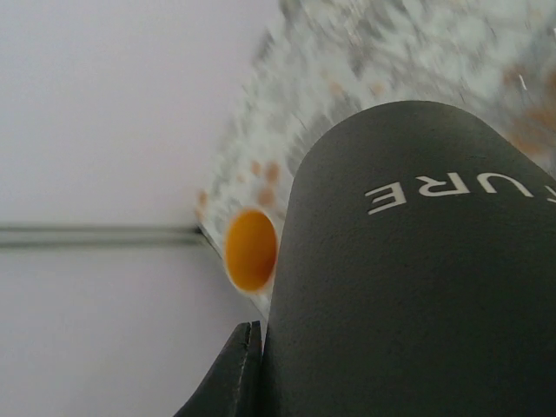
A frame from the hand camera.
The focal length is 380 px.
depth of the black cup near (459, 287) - 5.5 cm
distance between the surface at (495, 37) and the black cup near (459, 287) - 35.7 cm
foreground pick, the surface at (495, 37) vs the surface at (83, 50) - the surface at (495, 37)
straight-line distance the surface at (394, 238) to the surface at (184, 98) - 52.2 cm
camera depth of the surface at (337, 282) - 6.8 cm
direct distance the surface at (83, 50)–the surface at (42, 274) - 28.4 cm
